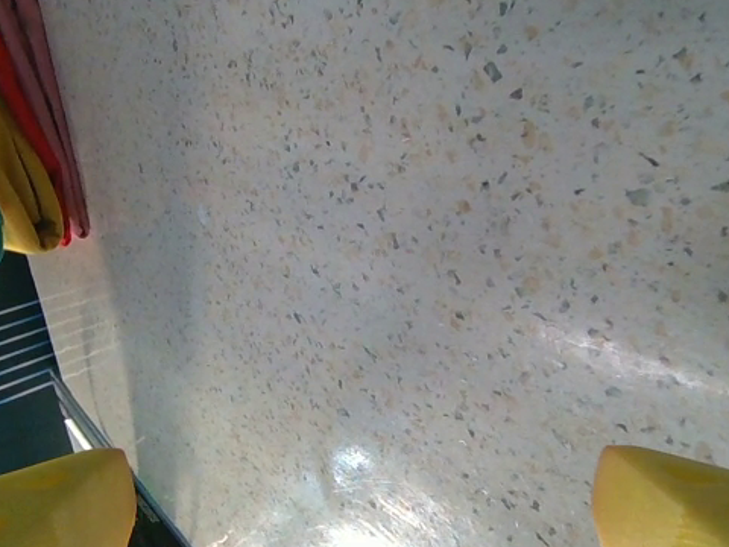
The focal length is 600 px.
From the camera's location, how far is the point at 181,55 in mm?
229

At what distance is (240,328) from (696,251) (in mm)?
196

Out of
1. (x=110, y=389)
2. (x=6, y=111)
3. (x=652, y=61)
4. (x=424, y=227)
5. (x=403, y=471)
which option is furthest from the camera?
(x=110, y=389)

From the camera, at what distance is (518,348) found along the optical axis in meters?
0.144

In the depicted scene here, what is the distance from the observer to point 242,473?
1.046 feet

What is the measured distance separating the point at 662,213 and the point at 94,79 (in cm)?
29.9

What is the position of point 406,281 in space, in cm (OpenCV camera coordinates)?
(1.2, 0.2, 16.8)

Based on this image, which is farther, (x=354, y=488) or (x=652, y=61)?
(x=354, y=488)

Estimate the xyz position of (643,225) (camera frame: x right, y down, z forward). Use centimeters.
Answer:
(5.2, -0.9, 11.1)

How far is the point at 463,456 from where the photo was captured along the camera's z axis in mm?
172

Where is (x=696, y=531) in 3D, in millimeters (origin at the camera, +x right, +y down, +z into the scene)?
(37, 29, 68)

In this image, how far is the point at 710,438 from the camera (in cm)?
11.4

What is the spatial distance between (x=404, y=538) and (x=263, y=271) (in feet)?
0.360

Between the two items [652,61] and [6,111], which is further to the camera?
[6,111]

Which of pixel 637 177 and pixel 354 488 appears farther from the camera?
pixel 354 488

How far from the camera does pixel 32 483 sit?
0.255 feet

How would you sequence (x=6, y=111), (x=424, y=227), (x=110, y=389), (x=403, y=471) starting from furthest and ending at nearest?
(x=110, y=389), (x=6, y=111), (x=403, y=471), (x=424, y=227)

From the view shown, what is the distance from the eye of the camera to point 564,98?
0.378 feet

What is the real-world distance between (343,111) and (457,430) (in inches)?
3.77

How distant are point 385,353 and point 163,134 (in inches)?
6.04

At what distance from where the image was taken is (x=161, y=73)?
24.8 cm

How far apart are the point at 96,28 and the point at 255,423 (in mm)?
210

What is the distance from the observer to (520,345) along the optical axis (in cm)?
14.4
